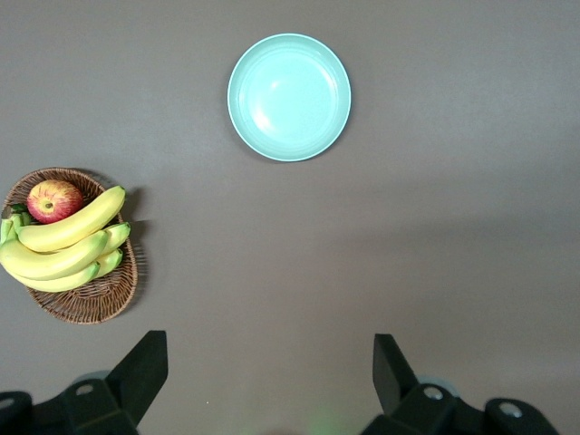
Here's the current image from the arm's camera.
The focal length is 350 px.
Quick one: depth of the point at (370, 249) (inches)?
Maybe 24.9 in.
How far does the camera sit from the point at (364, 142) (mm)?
Approximately 600 mm.
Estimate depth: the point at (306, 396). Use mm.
Roughly 685 mm.
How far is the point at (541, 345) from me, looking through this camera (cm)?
It's roughly 67.0 cm from the lens.
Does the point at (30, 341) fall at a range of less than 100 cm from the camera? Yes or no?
Yes
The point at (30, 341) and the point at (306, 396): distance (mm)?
About 538 mm, straight-line.
